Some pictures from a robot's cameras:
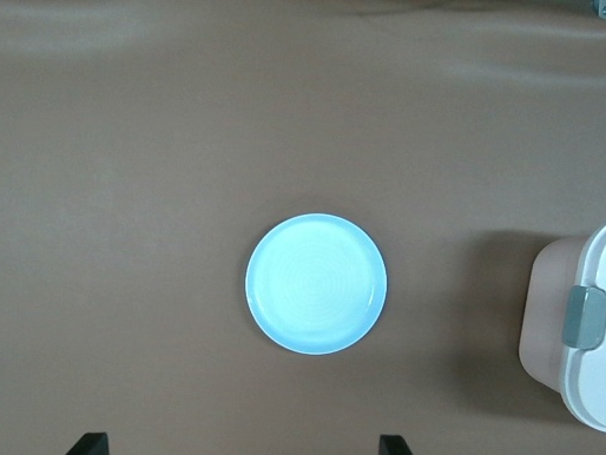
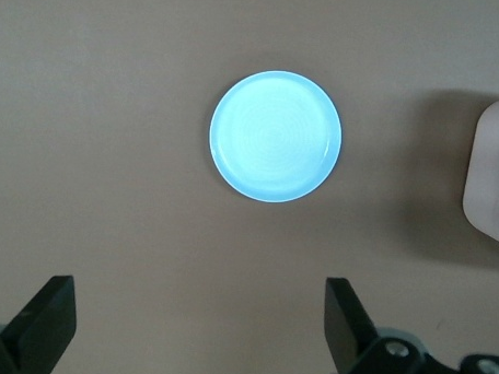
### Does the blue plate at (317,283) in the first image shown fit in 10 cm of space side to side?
No.

